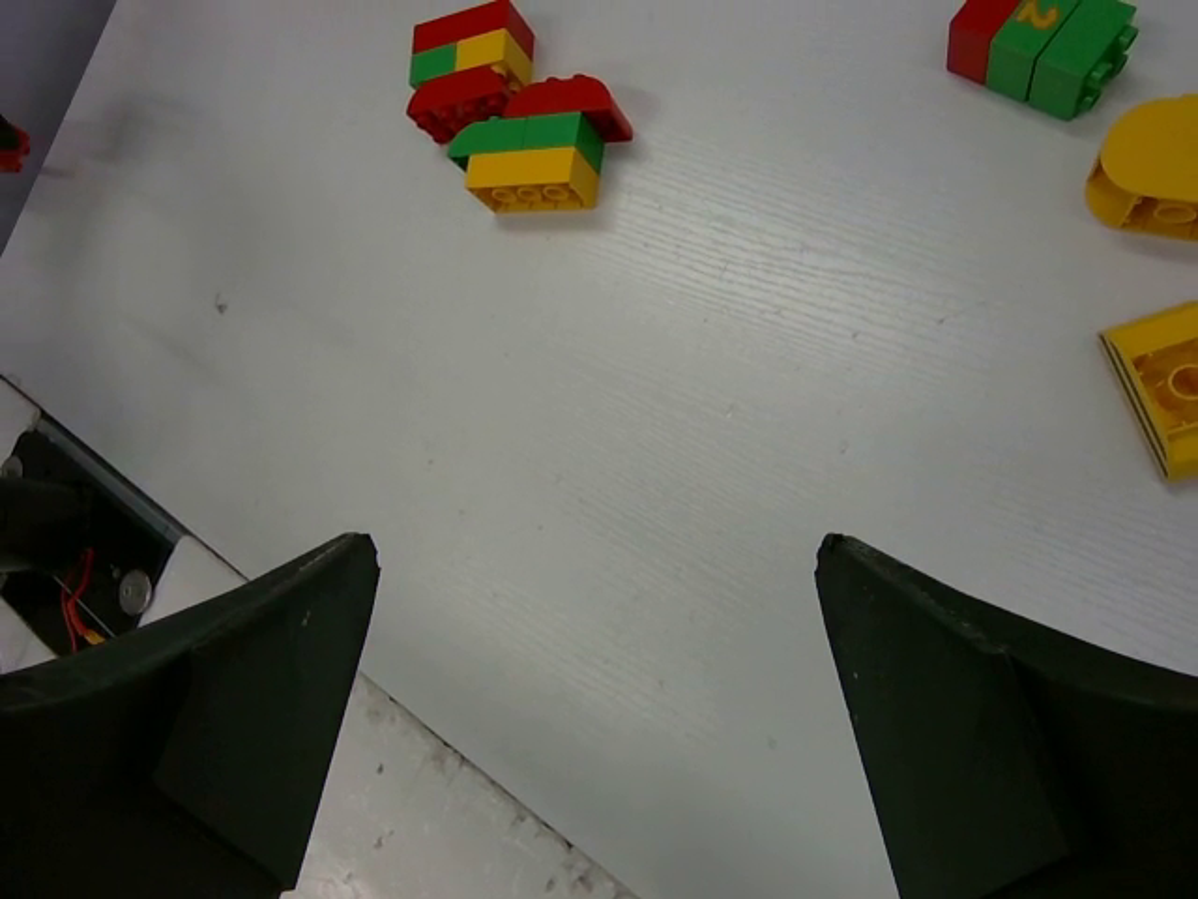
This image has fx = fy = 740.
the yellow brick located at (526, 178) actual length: 2.7in.
